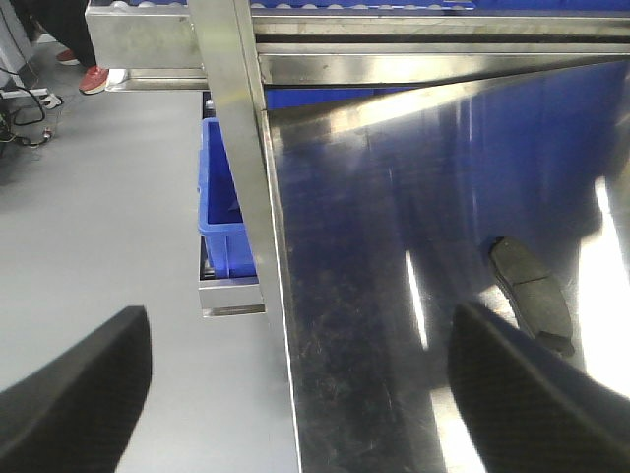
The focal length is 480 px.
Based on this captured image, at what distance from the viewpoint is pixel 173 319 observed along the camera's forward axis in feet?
4.57

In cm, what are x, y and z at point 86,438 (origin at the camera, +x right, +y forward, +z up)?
(-3.8, 8.5, -3.9)

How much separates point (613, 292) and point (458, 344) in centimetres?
34.9

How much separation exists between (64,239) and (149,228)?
27.9 cm

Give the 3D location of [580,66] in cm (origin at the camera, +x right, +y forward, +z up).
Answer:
(36.4, 64.3, 19.5)

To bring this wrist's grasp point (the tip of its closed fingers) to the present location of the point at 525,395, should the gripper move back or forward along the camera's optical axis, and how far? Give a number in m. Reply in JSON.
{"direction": "back", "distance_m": 0.032}

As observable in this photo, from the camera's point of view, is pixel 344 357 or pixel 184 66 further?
pixel 184 66

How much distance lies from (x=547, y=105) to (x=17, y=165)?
1.93 meters

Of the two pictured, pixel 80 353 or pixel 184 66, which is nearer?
pixel 80 353

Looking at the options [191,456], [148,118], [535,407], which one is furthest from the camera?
[148,118]

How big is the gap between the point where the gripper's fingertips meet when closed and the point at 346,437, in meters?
0.24

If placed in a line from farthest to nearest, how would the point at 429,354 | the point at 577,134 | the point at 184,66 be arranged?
the point at 184,66 > the point at 577,134 > the point at 429,354

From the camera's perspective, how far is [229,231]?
2.886 ft

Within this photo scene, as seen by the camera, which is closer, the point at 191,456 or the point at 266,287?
the point at 266,287

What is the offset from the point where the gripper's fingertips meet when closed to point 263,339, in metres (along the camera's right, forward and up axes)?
(-0.108, 1.183, -0.305)

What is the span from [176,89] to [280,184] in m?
0.24

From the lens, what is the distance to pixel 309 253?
17.35 inches

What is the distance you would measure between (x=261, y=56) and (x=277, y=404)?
89.0 centimetres

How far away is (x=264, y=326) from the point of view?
131.8 cm

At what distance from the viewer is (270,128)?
594 millimetres

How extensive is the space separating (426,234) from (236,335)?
976 millimetres

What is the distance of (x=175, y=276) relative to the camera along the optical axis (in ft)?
4.89

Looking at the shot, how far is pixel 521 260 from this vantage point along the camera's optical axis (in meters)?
0.42

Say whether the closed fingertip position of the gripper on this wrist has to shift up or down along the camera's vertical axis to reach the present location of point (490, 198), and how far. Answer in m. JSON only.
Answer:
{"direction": "up", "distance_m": 0.046}

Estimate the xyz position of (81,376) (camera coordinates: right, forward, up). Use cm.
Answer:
(-3.8, 8.4, -2.8)

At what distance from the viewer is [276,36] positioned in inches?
24.05

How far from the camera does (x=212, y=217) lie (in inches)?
36.79
